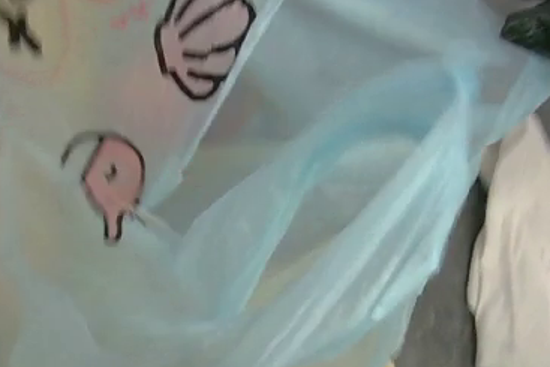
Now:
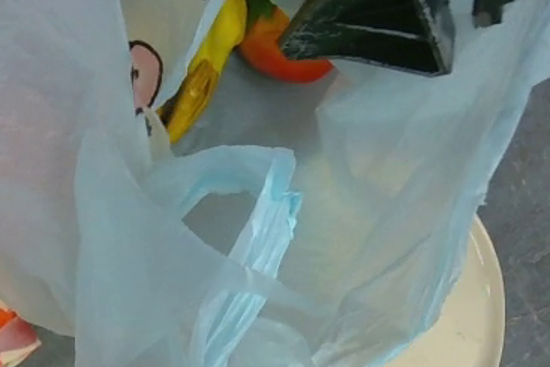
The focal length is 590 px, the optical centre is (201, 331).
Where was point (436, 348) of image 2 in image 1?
out of view
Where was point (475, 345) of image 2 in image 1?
out of view
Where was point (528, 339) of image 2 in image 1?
out of view
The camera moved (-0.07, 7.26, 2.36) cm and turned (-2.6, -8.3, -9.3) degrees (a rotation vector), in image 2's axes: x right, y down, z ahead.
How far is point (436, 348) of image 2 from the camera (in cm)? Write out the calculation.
In image 1: out of view, so can't triangulate
Depth by eye ≈ 40.1 cm
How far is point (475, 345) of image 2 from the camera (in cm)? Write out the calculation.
In image 1: out of view, so can't triangulate
Depth by eye ≈ 41.2 cm
